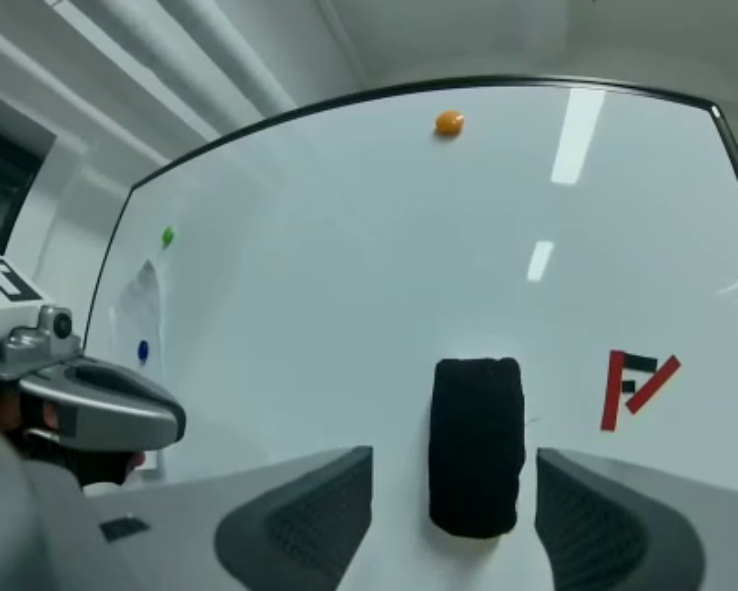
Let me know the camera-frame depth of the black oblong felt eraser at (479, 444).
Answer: 13.6 cm.
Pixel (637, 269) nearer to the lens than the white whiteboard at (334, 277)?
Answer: Yes.
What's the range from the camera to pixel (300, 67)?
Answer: 135.0 cm.
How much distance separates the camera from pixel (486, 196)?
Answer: 22.0 cm.
